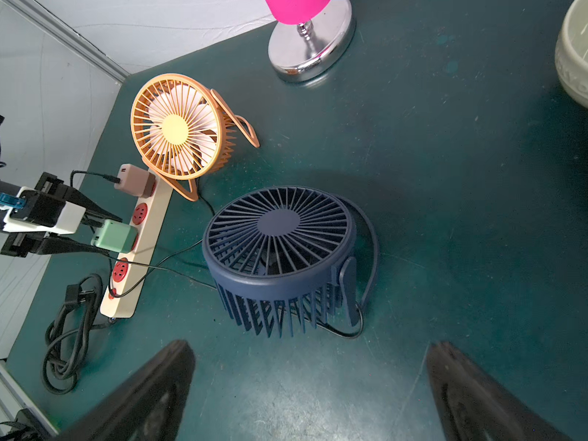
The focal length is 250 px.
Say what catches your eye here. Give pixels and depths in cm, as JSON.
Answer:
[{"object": "navy desk fan", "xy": [280, 244], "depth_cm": 19.6}]

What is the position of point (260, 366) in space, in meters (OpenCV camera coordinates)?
(-0.037, 0.156, 0.288)

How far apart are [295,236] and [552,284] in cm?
21.0

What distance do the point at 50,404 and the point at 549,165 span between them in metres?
0.778

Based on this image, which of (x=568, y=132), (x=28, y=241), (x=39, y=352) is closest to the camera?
(x=568, y=132)

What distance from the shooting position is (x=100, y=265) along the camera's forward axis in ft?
1.679

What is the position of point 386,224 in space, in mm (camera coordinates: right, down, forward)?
(102, 4, 268)

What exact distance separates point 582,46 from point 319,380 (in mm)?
371

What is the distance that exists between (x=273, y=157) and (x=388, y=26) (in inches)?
9.52

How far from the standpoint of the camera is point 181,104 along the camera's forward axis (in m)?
0.346

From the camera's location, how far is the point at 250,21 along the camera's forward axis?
0.512 m

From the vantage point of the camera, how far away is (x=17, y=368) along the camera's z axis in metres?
0.542

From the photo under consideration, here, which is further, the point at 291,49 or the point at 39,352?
the point at 39,352

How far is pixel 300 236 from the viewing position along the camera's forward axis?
20.4cm

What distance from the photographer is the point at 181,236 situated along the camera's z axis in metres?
0.423

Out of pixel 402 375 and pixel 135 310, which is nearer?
pixel 402 375

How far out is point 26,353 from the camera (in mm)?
542

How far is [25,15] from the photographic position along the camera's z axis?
0.574 meters
